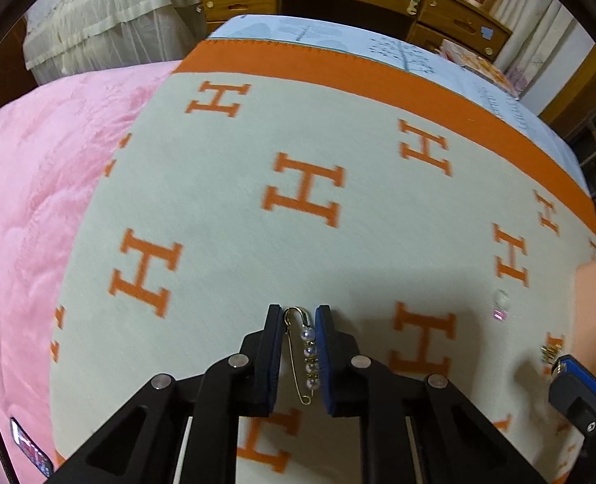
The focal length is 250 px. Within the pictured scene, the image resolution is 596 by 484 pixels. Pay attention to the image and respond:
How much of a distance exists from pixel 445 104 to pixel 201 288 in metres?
0.275

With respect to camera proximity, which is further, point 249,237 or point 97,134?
point 97,134

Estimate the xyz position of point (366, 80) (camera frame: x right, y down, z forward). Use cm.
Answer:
(6.5, -15.4, 19.8)

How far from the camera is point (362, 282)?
13.7 cm

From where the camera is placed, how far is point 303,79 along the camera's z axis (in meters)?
0.191

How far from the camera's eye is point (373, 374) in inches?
2.84

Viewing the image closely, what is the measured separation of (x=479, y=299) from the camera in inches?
5.39

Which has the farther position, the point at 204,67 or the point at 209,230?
the point at 204,67

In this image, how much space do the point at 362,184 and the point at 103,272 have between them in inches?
7.15

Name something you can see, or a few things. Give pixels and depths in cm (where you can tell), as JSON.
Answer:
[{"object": "pearl pin", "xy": [306, 356], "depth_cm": 12.2}, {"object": "light blue sheet", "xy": [378, 51], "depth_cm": 22.7}, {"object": "pink bedspread", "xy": [30, 202]}]

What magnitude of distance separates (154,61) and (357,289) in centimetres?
136.7

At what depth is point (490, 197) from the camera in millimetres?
165

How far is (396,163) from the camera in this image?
0.543 feet

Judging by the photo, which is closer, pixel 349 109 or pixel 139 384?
pixel 139 384

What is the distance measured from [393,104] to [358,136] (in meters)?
0.063

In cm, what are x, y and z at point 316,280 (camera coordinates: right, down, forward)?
(1.0, 2.1, 13.6)

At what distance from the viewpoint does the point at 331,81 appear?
193 mm

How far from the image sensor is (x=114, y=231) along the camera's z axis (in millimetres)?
138
